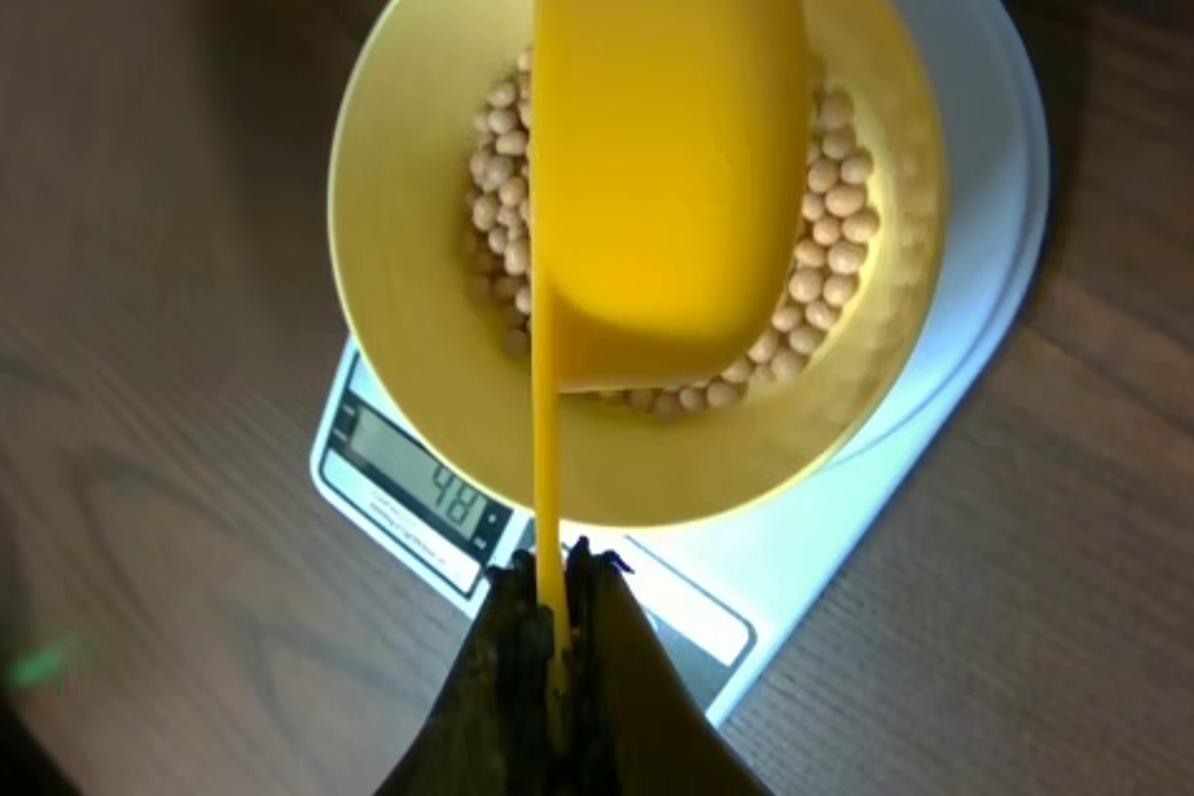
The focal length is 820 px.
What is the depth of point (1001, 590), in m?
0.201
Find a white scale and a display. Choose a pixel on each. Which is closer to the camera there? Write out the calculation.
White scale: at (729, 578), depth ≈ 21.0 cm
Display: at (381, 444), depth ≈ 26.0 cm
Compare the depths: 21.0 < 26.0
Closer to the camera: white scale
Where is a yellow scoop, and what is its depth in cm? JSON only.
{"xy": [673, 56], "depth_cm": 8.8}
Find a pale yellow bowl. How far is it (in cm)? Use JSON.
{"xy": [656, 472], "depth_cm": 16.7}
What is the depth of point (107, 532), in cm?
35.5
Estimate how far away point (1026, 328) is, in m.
0.192
